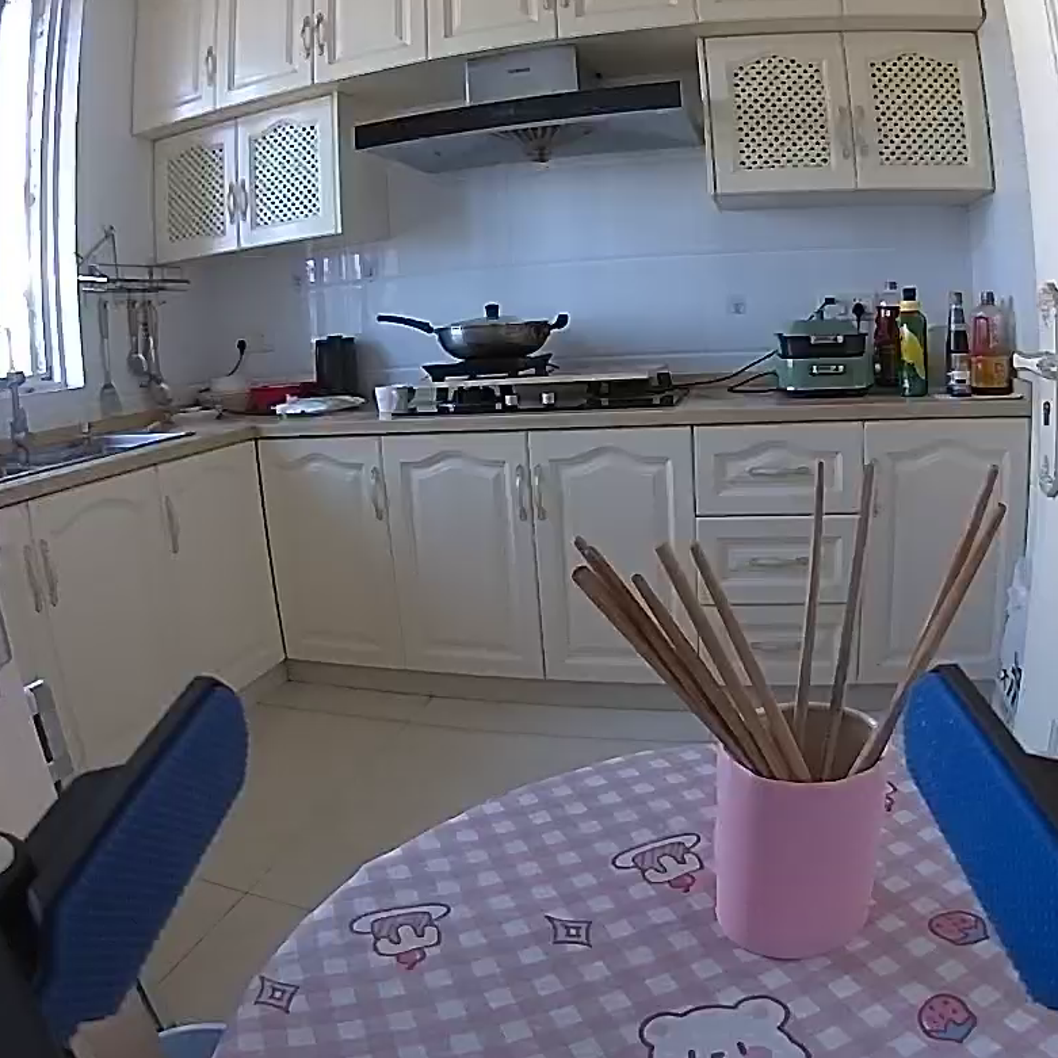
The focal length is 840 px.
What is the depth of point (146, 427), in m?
2.32
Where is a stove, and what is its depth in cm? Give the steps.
Location: (505, 393)
Edge pixels: (422, 390), (673, 381)
Size in the image = sqrt((673 - 422)^2 + (390 - 381)^2) = 251 px
Actual size ≈ 67.8 cm
Distance from the camera = focal length * actual size / size in the image = 840 * 67.8 / 251 = 226.9 cm
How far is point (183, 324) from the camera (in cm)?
265.7
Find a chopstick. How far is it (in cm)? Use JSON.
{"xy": [837, 722], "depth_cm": 38.1}
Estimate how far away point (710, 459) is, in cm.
195.2
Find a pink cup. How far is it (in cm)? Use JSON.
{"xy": [791, 845], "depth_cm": 33.2}
